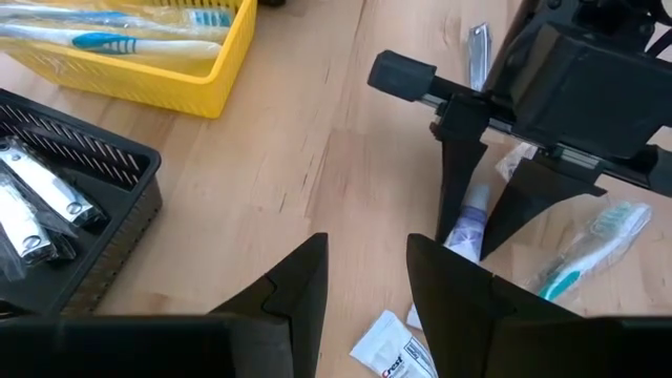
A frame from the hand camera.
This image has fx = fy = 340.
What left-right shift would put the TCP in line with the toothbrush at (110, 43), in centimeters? 14.9 centimeters left
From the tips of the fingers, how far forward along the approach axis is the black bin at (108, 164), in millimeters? About 93 millimeters
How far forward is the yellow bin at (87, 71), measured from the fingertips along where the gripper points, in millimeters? About 123 millimeters
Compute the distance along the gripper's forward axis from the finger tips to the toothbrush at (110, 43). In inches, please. About 4.9 inches
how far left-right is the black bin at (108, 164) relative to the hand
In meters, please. 0.145 meters left
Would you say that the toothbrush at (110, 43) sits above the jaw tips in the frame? Yes
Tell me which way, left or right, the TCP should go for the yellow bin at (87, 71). Left
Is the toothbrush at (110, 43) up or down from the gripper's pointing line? Up
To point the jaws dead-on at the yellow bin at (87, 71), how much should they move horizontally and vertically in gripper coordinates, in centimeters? 16.5 centimeters left and 5.4 centimeters up
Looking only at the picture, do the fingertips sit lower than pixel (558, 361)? No
